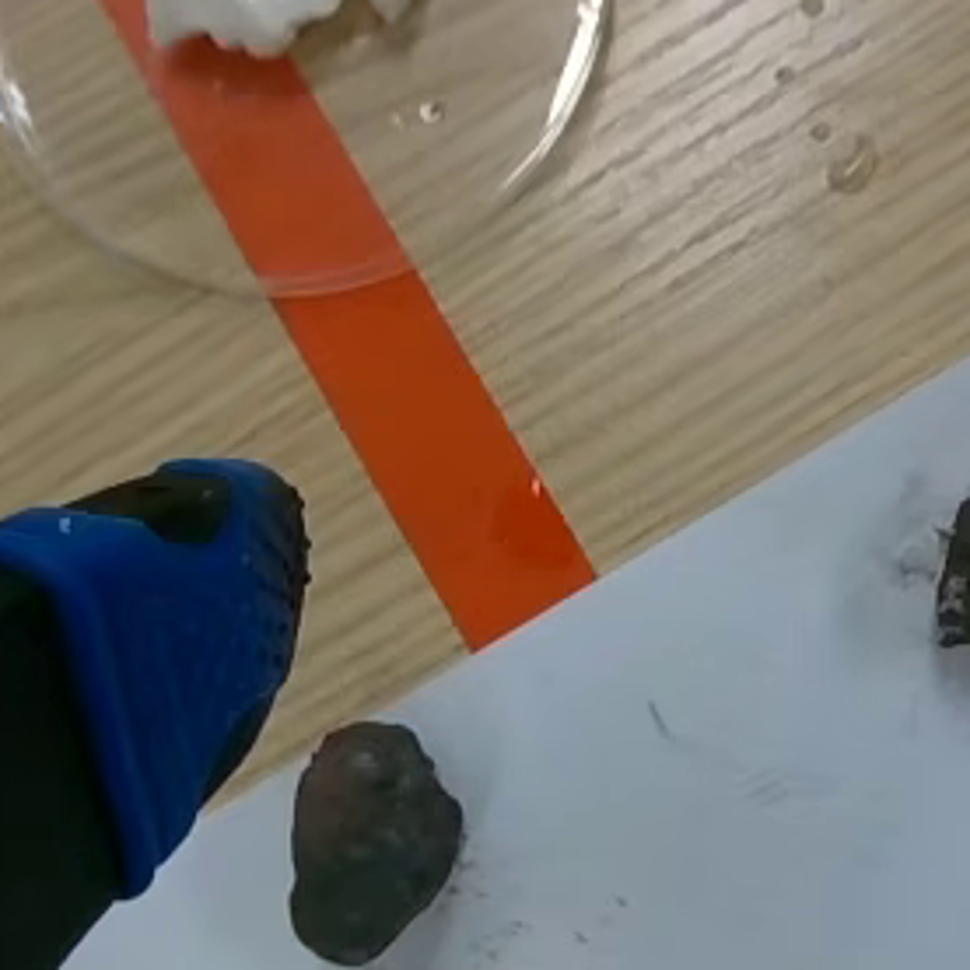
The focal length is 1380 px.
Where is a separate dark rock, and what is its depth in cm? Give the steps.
Pixel: (376, 817)
Edges: (376, 723), (376, 954)
Span in the image = 954 − 723 = 231 px
Real span ≈ 2.8 cm
Distance = focal length × real span ÷ span in the image = 1380 × 2.8 ÷ 231 = 16.7 cm
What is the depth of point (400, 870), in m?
0.17
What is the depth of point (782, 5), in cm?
19.6
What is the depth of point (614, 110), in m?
0.20
